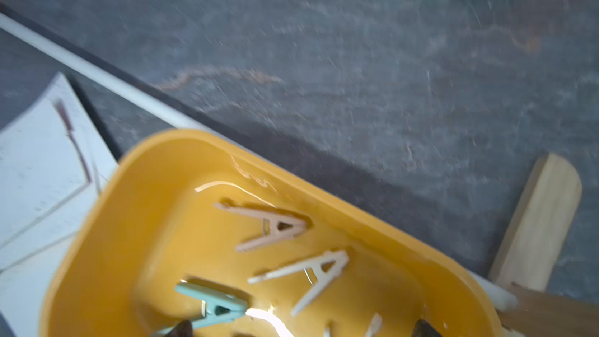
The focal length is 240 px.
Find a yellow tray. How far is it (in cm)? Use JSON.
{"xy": [156, 235], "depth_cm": 20.0}
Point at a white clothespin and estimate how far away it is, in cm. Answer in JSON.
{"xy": [338, 257], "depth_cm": 18.5}
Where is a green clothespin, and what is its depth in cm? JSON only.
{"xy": [225, 308], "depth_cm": 19.1}
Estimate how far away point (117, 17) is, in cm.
25.7
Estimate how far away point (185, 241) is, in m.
0.206
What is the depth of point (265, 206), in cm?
20.3
